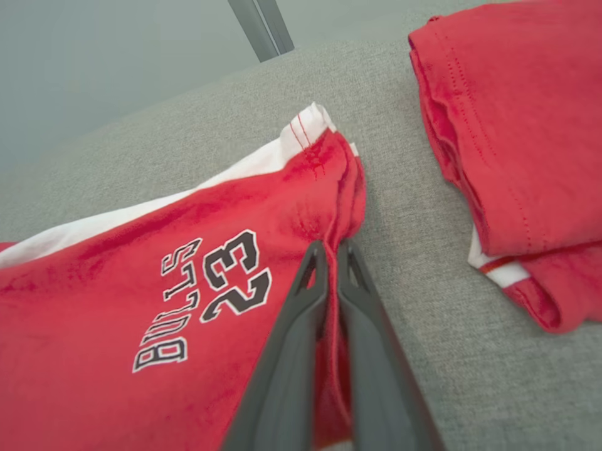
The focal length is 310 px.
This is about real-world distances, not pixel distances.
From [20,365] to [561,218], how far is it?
23.7cm

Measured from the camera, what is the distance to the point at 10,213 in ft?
1.06

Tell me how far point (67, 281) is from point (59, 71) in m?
0.66

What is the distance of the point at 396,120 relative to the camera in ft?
0.62

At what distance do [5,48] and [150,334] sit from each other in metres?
0.77

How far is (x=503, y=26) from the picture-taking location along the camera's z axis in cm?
15.0

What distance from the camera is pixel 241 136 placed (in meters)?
0.24

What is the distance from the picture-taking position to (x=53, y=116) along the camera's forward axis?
27.83 inches

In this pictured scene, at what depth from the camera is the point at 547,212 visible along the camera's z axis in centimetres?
10.0

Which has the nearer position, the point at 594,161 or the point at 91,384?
the point at 594,161

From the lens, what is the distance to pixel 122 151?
0.991 ft

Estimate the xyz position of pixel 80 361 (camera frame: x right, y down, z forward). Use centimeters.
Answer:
(-9.5, 5.9, 13.8)

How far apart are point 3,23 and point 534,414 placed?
0.87 metres

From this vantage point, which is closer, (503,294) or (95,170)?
(503,294)

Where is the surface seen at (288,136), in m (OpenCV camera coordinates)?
(-0.006, -0.045, 0.159)

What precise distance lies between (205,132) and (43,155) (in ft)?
0.94

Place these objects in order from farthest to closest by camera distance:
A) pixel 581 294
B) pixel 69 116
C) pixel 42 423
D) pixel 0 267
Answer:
pixel 69 116
pixel 0 267
pixel 42 423
pixel 581 294

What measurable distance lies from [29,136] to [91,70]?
0.29m

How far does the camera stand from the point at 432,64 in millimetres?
157

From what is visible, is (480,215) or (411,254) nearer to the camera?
(480,215)

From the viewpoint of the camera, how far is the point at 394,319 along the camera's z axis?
0.417 ft

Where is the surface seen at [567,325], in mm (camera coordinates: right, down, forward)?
(87, 33, 93)

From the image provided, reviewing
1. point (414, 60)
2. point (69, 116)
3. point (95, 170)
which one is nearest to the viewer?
point (414, 60)
